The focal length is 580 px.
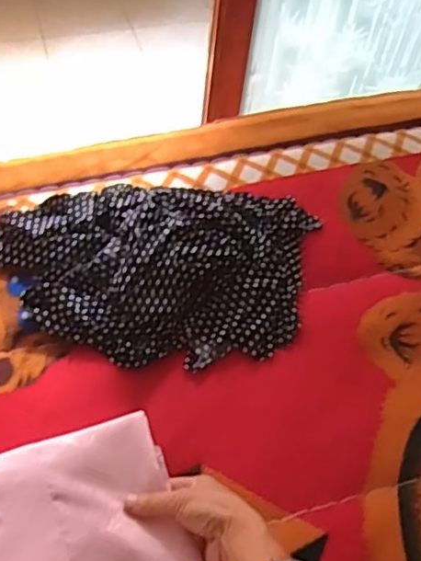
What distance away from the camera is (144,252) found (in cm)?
64.5

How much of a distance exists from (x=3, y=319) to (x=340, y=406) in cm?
37.6

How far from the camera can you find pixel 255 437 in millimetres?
603

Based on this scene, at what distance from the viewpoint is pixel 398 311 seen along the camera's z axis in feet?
2.30

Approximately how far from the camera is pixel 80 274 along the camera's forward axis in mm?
663

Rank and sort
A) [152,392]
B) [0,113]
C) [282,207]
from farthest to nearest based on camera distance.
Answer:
1. [0,113]
2. [282,207]
3. [152,392]

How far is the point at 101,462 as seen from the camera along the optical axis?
53.3 centimetres

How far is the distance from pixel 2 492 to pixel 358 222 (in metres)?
0.53

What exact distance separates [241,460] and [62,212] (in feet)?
1.16

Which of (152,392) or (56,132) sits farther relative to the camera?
(56,132)

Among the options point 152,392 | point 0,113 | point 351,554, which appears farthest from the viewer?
point 0,113

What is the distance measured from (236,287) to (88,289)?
16.7 centimetres

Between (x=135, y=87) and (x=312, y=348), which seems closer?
(x=312, y=348)

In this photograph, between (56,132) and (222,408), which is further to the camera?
(56,132)

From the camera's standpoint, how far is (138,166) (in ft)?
2.64

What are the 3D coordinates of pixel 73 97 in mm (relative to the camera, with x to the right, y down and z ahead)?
(-441, -586, 1812)

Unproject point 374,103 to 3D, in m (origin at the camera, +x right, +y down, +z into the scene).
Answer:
(0.264, -0.285, 0.930)

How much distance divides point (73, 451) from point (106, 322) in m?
0.15

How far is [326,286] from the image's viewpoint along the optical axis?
709mm

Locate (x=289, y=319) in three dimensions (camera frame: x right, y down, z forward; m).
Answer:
(0.088, 0.043, 0.667)

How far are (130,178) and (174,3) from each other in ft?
5.03

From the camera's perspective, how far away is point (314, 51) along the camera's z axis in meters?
1.10

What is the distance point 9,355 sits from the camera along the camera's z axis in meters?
0.62
